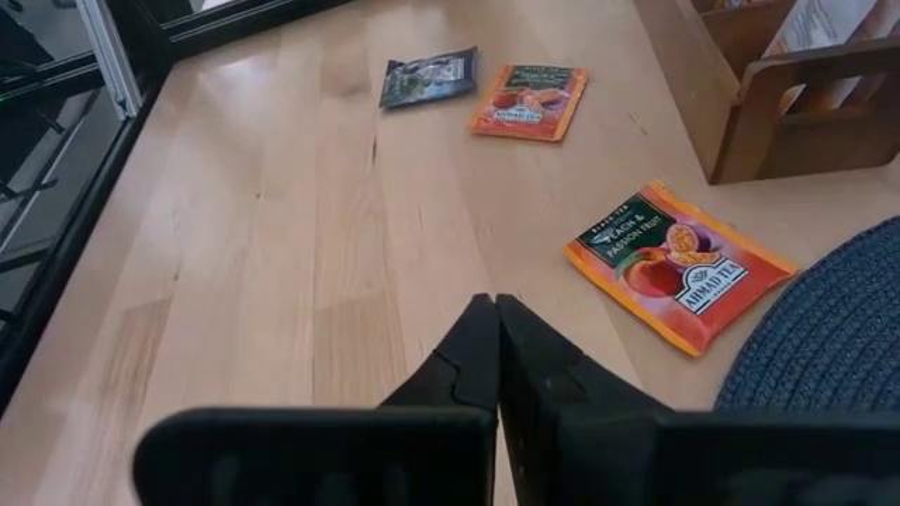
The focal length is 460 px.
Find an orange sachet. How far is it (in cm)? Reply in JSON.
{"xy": [667, 259], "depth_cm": 20.8}
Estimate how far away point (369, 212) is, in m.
0.28
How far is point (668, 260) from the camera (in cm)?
20.7
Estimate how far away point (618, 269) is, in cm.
21.1
